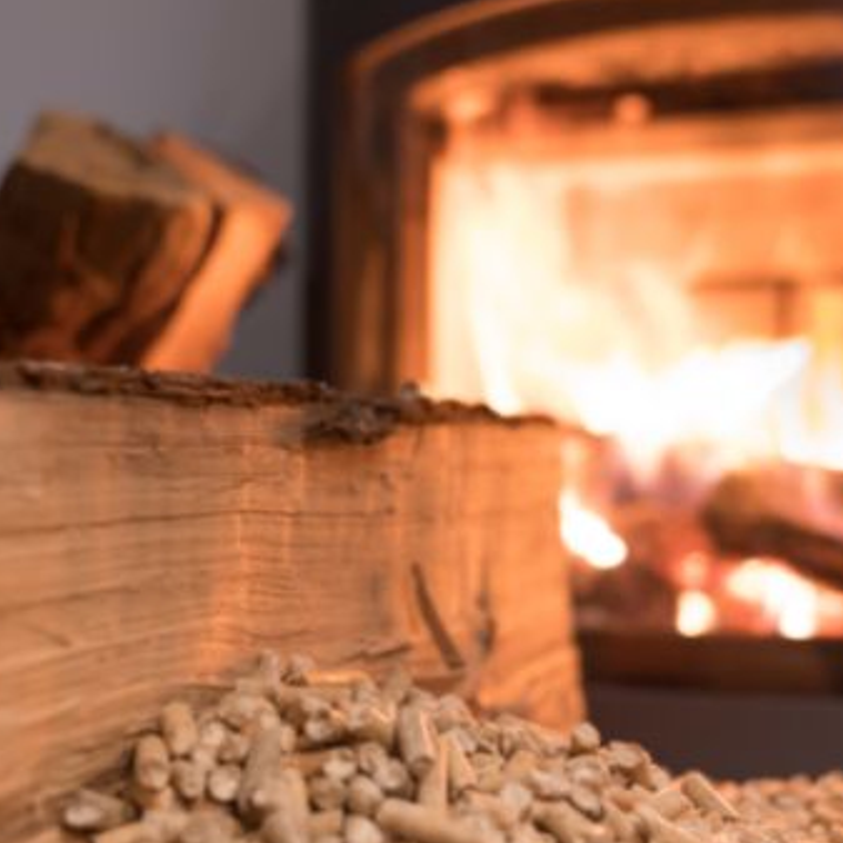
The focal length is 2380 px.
Operator: How far is the burning log inside stove seen at 836,529 from the cut log seen at 113,251?
[a] 78 cm
[b] 22 cm
[c] 147 cm
[d] 42 cm
Robot: d
Operator: Taking point 53,464 as the closer one, how much farther is the pale wooden log seen at 223,261?
[a] 91 cm
[b] 194 cm
[c] 42 cm
[d] 20 cm
Robot: c
Operator: How much distance separates the camera from point 136,816?
[a] 148 cm
[b] 84 cm
Robot: b
